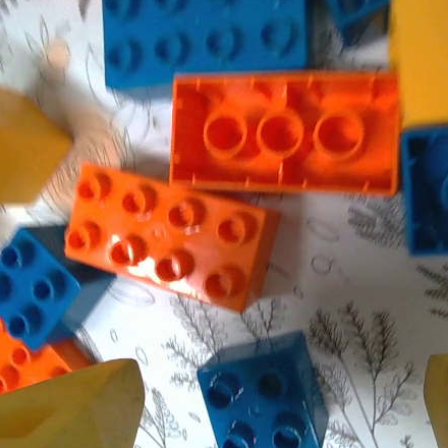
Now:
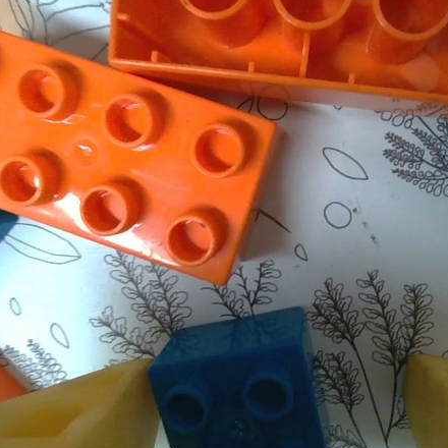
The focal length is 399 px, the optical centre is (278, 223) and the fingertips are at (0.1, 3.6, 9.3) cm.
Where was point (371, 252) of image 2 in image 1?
[346, 289]
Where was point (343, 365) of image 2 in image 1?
[334, 373]
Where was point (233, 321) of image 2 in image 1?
[255, 343]
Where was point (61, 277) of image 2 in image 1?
[143, 315]
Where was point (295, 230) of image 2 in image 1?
[293, 277]
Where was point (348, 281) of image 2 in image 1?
[332, 311]
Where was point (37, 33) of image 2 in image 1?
[130, 162]
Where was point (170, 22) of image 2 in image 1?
[203, 157]
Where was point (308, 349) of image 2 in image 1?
[308, 362]
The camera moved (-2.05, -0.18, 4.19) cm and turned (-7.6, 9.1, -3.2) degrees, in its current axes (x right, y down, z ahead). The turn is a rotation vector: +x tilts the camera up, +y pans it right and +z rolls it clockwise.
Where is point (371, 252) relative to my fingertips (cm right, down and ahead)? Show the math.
In image 1: (346, 289)
Lens distortion: small
Corrected for the turn = (346, 289) rotated by (7.6, -9.1, 3.2) degrees = (279, 237)
Shift in x = 279 - 371 = -92 px
Pixels from centre = 279 - 278 = 1 px
Depth = (focal length * move right - pixels from centre * move ahead) / shift = (399 * (-2.05) - 1 * 4.19) / (-92) = (-817.95 - 4.19) / (-92) = -822.14 / (-92) = 8.9 cm
Right of the camera = (x - centre x) * depth / focal length = (371 - 278) * 8.9 / 399 = 2.1 cm
Down from the camera = (y - centre y) * depth / focal length = (252 - 223) * 8.9 / 399 = 0.6 cm
Offset = (right, down, depth) - fingertips = (2.1, 0.6, 8.9) - (0.1, 3.6, 9.3) = (2.0, -3.0, -0.4) cm
Between the fingers? no
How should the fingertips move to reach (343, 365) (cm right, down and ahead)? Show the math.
In image 1: (334, 373)
Lens distortion: small
Corrected for the turn = (334, 373) rotated by (7.6, -9.1, 3.2) degrees = (263, 315)
Shift in x = 263 - 343 = -80 px
Pixels from centre = 263 - 278 = -15 px
Depth = (focal length * move right - pixels from centre * move ahead) / shift = (399 * (-2.05) - (-15) * 4.19) / (-80) = (-817.95 - (-62.85)) / (-80) = -755.1 / (-80) = 9.4 cm
Right of the camera = (x - centre x) * depth / focal length = (343 - 278) * 9.4 / 399 = 1.5 cm
Down from the camera = (y - centre y) * depth / focal length = (365 - 223) * 9.4 / 399 = 3.3 cm
Offset = (right, down, depth) - fingertips = (1.5, 3.3, 9.4) - (0.1, 3.6, 9.3) = (1.4, -0.3, 0.1) cm
Between the fingers? yes
